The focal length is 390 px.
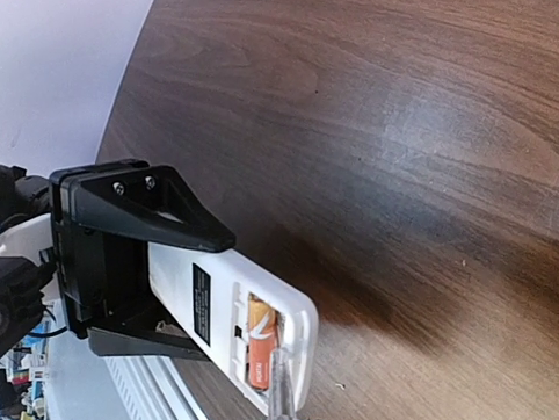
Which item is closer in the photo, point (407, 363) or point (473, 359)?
point (473, 359)

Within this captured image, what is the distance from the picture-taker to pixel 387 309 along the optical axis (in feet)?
0.63

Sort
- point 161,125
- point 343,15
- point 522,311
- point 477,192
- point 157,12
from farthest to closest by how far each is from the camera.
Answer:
point 157,12, point 161,125, point 343,15, point 477,192, point 522,311

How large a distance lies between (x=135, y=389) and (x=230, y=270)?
1.081 feet

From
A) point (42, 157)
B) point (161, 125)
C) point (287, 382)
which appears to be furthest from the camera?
point (42, 157)

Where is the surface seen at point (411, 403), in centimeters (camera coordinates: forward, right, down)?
(17.3, 6.6, 9.6)

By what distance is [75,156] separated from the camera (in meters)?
0.62

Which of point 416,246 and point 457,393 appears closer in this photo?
point 457,393

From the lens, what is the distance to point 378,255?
203mm

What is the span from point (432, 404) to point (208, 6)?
42.5 centimetres

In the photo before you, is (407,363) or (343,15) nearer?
(407,363)

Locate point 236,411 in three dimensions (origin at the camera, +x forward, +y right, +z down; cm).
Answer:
(26.6, -3.2, 14.9)

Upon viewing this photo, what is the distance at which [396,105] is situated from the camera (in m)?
0.21

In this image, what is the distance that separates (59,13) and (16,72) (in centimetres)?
11.5

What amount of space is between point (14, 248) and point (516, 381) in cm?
24.8

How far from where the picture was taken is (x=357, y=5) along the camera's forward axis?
0.780ft

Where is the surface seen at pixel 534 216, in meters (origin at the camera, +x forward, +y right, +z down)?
(0.146, 0.110, 0.002)

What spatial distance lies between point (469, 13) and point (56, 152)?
25.17 inches

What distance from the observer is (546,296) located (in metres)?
0.14

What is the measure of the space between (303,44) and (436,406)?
248 mm

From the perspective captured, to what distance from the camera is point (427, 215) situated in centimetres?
18.5

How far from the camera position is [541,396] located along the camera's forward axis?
12.8 centimetres

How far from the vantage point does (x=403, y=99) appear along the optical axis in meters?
0.20
